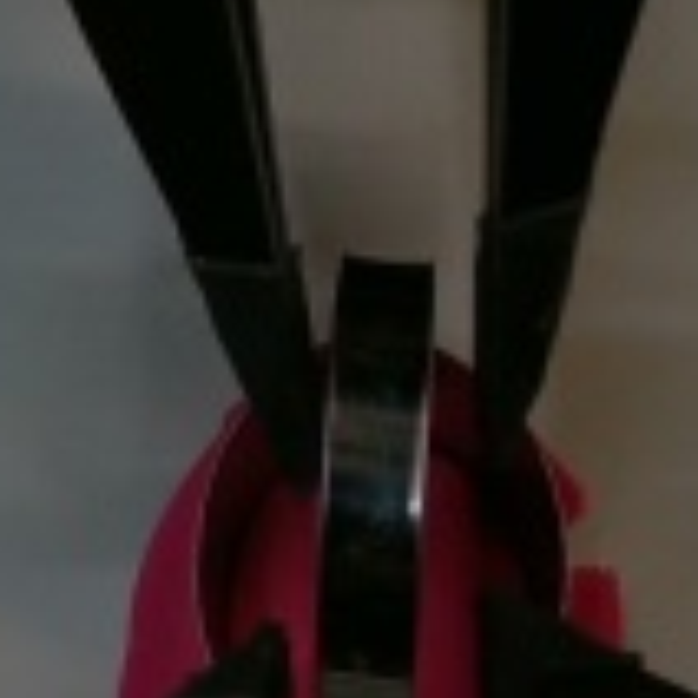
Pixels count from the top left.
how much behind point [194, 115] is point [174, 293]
7.0 cm.
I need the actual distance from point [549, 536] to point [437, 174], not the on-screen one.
7.7 cm.
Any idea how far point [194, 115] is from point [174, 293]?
7.2 cm.
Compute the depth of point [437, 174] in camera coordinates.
21.8 cm.
